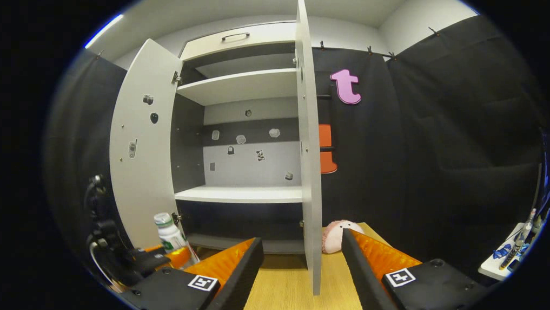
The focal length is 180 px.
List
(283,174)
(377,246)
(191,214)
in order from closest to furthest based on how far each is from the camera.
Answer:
(377,246)
(191,214)
(283,174)

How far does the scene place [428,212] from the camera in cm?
66.5

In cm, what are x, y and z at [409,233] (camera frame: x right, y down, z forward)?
(87.2, 58.8, 77.0)

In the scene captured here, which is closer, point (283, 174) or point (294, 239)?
point (294, 239)

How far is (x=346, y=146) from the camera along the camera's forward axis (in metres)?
0.956

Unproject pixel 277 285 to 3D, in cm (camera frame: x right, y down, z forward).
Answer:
(-1.3, 53.4, 46.1)

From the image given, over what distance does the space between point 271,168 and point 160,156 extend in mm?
522

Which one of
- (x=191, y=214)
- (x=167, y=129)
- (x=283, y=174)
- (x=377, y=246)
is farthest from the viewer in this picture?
(x=283, y=174)

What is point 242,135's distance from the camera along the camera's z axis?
86.8 cm

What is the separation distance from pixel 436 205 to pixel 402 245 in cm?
44.9

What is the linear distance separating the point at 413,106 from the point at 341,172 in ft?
2.276

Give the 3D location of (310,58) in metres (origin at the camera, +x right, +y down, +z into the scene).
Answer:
(0.056, -0.197, 0.260)

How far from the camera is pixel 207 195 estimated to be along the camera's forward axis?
2.016 ft

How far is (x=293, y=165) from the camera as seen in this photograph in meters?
0.844

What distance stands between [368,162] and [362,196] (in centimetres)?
24.7

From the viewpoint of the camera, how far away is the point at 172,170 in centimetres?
59.7

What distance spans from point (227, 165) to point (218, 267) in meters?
0.813

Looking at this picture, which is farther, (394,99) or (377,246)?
(394,99)

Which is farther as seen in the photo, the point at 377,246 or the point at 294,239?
the point at 294,239

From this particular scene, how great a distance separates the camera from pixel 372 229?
0.869 m

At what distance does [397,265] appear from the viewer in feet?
0.208

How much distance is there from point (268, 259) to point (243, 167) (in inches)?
20.73

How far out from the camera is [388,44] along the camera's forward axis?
1255 mm
